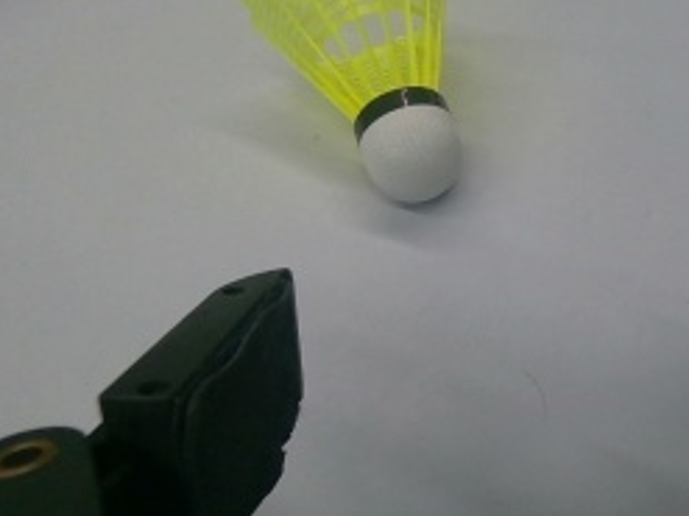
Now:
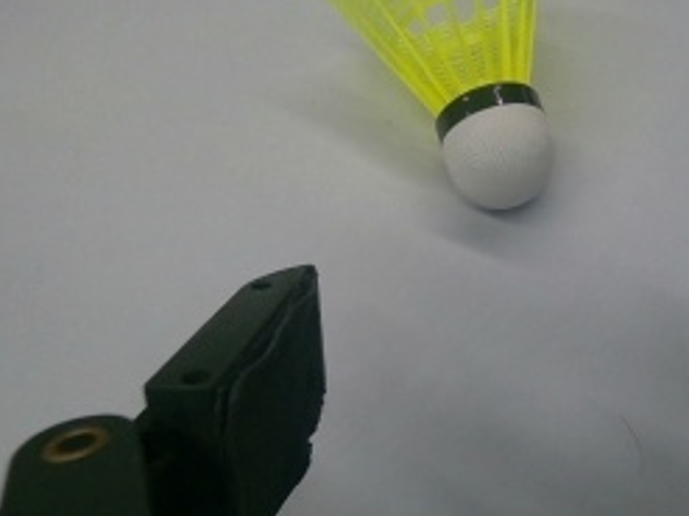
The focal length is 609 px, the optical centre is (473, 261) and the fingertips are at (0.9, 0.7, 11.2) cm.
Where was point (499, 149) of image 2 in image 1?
[409, 145]
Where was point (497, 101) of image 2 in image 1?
[404, 102]
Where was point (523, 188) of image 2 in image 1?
[435, 180]
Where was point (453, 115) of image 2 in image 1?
[367, 118]
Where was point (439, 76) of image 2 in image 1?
[354, 86]
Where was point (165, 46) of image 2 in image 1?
[108, 81]
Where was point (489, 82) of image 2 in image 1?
[397, 87]
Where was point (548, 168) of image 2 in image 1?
[458, 164]
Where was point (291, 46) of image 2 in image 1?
[226, 77]
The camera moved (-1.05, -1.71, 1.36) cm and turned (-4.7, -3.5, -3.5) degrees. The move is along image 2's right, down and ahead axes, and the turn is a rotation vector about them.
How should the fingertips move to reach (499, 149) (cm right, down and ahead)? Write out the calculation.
Same point in image 1: (409, 145)
Lens distortion: small
Corrected for the turn = (409, 145) rotated by (4.7, 3.5, 3.5) degrees = (454, 90)
Shift in y = 90 - 149 = -59 px
Pixels from centre = 90 - 261 = -171 px
Depth = (focal length * move down - pixels from centre * move ahead) / shift = (609 * (-1.71) - (-171) * 1.36) / (-59) = (-1041.39 - (-232.56)) / (-59) = -808.83 / (-59) = 13.7 cm
Right of the camera = (x - centre x) * depth / focal length = (499 - 473) * 13.7 / 609 = 0.6 cm
Down from the camera = (y - centre y) * depth / focal length = (149 - 261) * 13.7 / 609 = -2.5 cm
From the fingertips = (right, down, depth) - fingertips = (0.6, -2.5, 13.7) - (0.9, 0.7, 11.2) = (-0.3, -3.2, 2.5) cm
Between the fingers? no
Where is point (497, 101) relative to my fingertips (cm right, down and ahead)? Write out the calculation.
Same point in image 1: (404, 102)
Lens distortion: small
Corrected for the turn = (404, 102) rotated by (4.7, 3.5, 3.5) degrees = (452, 45)
Shift in y = 45 - 101 = -56 px
Pixels from centre = 45 - 261 = -216 px
Depth = (focal length * move down - pixels from centre * move ahead) / shift = (609 * (-1.71) - (-216) * 1.36) / (-56) = (-1041.39 - (-293.76)) / (-56) = -747.63 / (-56) = 13.4 cm
Right of the camera = (x - centre x) * depth / focal length = (497 - 473) * 13.4 / 609 = 0.5 cm
Down from the camera = (y - centre y) * depth / focal length = (101 - 261) * 13.4 / 609 = -3.5 cm
From the fingertips = (right, down, depth) - fingertips = (0.5, -3.5, 13.4) - (0.9, 0.7, 11.2) = (-0.4, -4.2, 2.2) cm
Between the fingers? no
